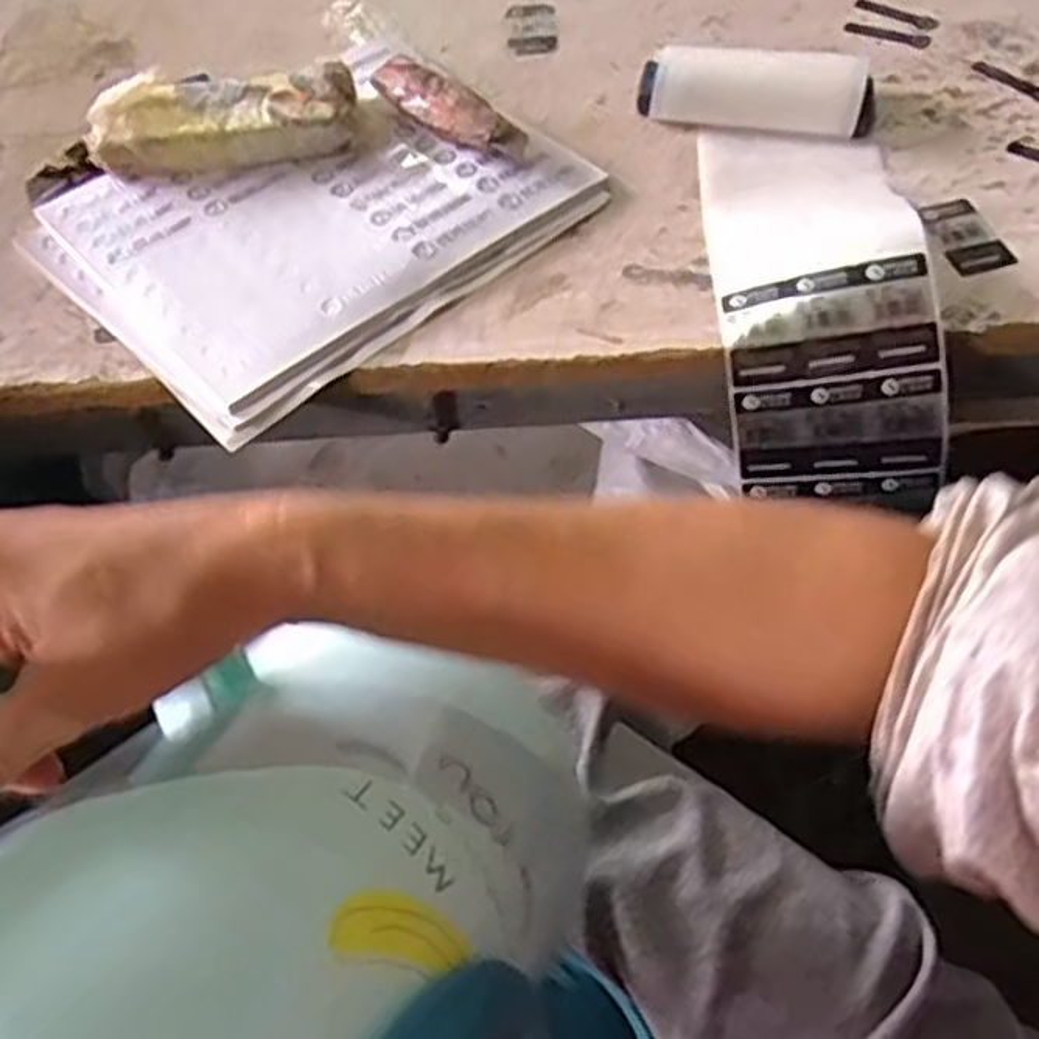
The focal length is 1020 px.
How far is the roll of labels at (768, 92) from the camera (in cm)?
59.4
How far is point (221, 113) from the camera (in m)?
0.571
